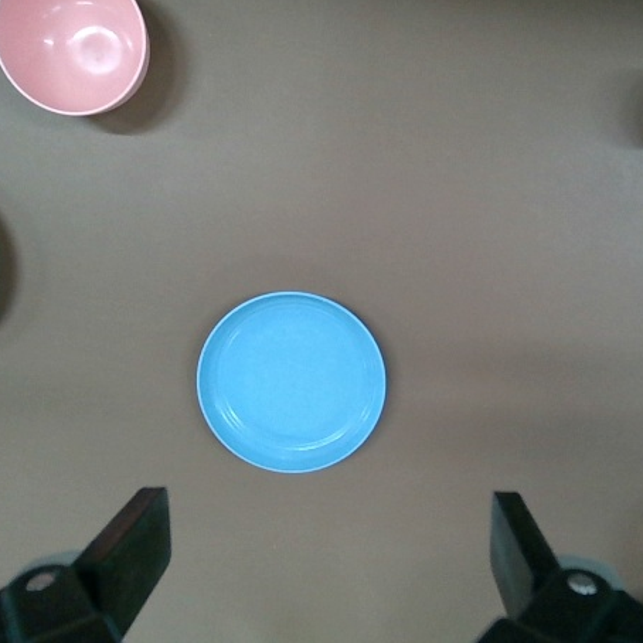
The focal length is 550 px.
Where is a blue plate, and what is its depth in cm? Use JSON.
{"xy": [291, 366], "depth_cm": 59.6}
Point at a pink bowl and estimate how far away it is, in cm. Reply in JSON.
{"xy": [67, 26], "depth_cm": 51.8}
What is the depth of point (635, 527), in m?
0.64
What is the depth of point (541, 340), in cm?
60.2
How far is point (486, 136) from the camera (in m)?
0.56
